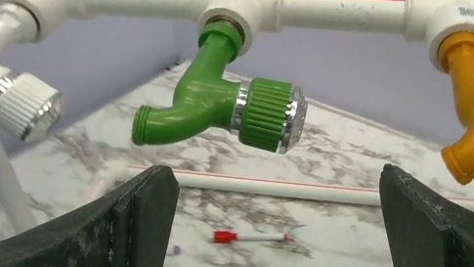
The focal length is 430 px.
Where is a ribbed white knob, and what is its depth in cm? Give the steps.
Position in the image: (22, 102)
Edge pixels: (8, 131), (40, 80)
Span in the image = sqrt((40 - 8)^2 + (131 - 80)^2) = 60 px
Actual span ≈ 3.5 cm
Depth = focal length * actual span / span in the image = 430 * 3.5 / 60 = 25.1 cm
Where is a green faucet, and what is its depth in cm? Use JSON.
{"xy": [256, 108], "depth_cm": 21.2}
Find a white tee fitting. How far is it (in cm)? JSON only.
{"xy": [247, 4], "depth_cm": 27.5}
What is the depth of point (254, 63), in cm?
94.7
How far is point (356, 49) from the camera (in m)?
0.78
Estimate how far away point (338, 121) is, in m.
0.83
